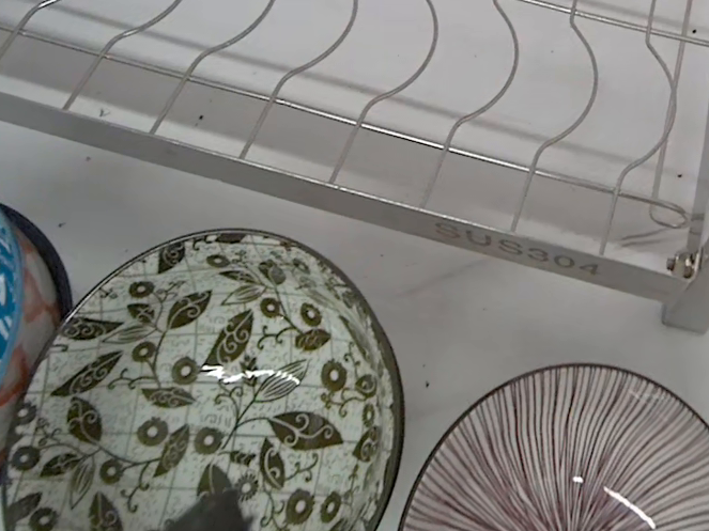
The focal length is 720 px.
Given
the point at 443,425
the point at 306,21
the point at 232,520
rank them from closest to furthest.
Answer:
the point at 232,520 < the point at 443,425 < the point at 306,21

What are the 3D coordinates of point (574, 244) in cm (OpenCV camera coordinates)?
(9.9, -0.7, 32.2)

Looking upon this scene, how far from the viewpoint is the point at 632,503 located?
260mm

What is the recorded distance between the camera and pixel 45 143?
1.278ft

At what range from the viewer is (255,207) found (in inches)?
14.13

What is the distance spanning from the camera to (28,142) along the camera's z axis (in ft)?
1.286

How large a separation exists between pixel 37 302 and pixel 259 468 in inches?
3.57

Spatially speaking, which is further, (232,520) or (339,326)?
(339,326)

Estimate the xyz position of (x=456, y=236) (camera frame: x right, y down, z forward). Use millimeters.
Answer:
(39, -10, 285)

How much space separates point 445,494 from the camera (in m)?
0.247

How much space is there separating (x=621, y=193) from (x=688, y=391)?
0.288 ft

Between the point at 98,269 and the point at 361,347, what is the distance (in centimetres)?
14.2

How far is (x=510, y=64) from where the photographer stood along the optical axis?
349 mm

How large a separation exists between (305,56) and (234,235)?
0.447 feet

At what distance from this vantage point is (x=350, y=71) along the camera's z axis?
364 millimetres

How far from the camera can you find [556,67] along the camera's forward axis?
1.129ft

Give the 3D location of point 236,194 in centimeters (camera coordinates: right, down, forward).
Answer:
(-4.9, -3.2, 36.2)

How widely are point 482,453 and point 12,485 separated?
0.456ft

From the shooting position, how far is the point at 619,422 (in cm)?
24.7

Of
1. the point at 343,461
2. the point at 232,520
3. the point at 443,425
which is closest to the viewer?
the point at 232,520

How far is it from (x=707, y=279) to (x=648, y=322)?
64 mm

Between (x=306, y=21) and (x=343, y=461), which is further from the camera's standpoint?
(x=306, y=21)
